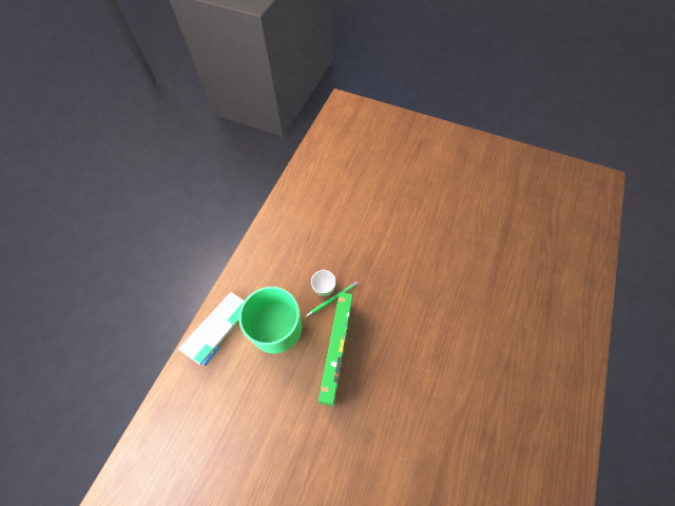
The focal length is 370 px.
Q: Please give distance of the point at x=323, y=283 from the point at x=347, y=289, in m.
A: 0.061
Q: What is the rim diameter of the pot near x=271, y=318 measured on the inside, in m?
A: 0.114
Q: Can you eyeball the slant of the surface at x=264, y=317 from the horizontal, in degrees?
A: 0
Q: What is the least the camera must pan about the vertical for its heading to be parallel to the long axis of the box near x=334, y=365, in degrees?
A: 11
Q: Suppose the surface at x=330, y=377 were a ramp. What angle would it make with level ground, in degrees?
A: 1
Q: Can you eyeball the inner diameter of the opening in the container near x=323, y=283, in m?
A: 0.054
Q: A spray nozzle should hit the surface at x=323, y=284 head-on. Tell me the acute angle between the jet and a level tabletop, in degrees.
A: 89
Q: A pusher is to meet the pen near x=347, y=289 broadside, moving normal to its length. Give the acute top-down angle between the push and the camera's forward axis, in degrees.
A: 35
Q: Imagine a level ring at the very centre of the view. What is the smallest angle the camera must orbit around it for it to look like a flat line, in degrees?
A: 63
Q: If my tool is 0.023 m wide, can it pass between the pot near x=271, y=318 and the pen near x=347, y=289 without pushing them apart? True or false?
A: False
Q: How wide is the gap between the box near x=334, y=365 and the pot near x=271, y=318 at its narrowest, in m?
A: 0.070
